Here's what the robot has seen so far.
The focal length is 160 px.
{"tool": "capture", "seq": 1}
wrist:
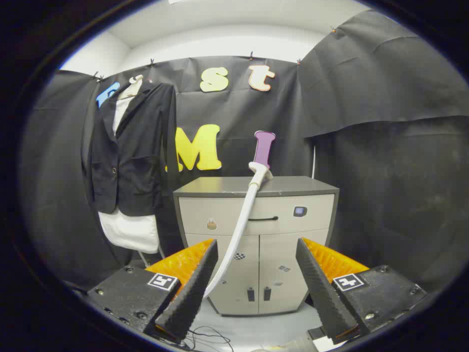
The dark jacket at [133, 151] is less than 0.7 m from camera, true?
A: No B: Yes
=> B
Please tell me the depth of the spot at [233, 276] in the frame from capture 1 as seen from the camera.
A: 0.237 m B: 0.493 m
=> B
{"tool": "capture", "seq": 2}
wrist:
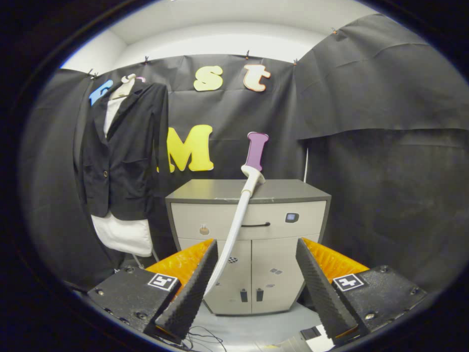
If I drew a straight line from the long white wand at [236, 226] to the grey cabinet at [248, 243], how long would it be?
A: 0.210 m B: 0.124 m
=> B
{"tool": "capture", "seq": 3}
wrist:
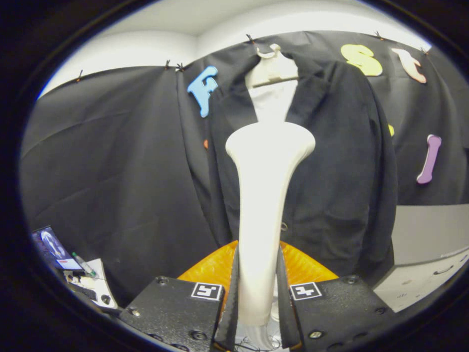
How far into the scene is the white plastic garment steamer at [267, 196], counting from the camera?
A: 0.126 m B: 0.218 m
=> A
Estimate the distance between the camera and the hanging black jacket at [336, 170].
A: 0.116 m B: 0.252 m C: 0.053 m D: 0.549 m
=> B
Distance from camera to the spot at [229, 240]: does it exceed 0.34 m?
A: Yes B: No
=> A
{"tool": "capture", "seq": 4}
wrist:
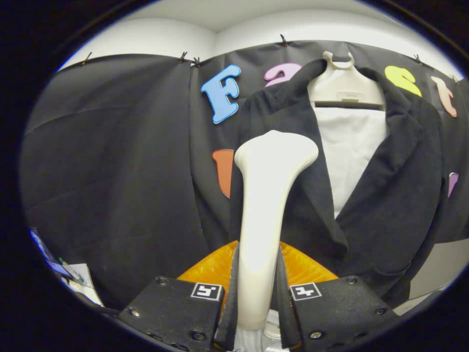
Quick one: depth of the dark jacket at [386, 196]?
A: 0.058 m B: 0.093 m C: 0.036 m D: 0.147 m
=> D
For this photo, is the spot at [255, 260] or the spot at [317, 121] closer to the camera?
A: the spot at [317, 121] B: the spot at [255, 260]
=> B
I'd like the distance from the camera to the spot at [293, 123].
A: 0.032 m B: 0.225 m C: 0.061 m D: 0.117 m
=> B
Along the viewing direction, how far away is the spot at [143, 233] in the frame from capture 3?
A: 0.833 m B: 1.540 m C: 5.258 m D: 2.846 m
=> A
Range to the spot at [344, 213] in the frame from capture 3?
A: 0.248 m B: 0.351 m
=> A
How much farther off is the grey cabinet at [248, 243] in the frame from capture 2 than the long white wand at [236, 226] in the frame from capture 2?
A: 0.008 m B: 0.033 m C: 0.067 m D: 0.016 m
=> C
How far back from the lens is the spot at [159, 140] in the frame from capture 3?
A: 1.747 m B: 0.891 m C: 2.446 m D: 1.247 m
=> B
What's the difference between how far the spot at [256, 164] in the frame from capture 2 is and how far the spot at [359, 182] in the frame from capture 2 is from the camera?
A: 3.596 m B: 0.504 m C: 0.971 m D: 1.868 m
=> B
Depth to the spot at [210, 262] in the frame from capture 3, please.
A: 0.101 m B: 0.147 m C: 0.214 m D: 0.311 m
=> A
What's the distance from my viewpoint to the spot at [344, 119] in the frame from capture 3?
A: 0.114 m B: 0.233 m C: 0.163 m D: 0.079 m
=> B
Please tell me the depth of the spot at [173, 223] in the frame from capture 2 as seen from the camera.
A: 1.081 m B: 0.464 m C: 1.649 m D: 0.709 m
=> B
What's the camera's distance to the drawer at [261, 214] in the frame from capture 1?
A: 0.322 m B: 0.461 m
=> B
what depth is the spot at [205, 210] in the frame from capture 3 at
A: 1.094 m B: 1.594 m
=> A
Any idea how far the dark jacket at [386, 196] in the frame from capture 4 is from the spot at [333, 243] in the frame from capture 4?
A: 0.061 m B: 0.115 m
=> B
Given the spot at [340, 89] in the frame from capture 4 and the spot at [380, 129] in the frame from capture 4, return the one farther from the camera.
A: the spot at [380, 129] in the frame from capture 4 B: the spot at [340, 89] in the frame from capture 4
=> B
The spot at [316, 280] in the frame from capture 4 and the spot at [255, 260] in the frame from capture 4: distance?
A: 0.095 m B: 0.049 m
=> B
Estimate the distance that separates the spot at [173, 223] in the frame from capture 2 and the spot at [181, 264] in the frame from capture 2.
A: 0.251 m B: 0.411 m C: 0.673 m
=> B
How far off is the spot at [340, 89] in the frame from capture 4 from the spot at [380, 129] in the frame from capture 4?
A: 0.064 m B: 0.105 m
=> B
